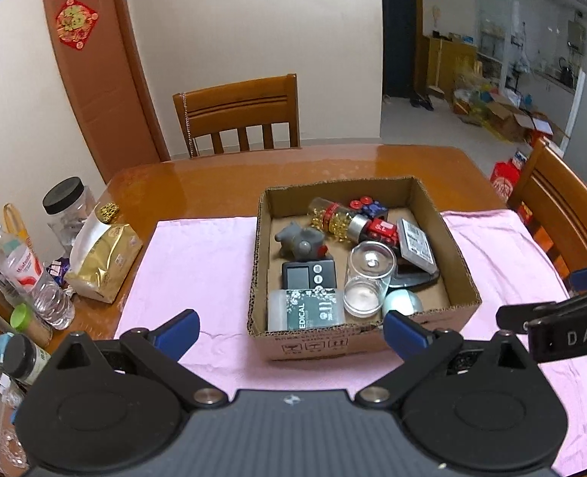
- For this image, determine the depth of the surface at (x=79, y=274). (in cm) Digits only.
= 34.5
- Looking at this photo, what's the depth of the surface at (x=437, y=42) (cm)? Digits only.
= 247.5
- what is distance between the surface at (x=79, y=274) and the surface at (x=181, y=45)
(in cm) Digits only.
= 192.6
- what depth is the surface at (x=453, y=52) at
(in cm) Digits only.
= 250.4
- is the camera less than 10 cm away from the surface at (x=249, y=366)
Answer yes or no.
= No.
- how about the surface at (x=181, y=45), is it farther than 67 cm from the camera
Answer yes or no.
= Yes.
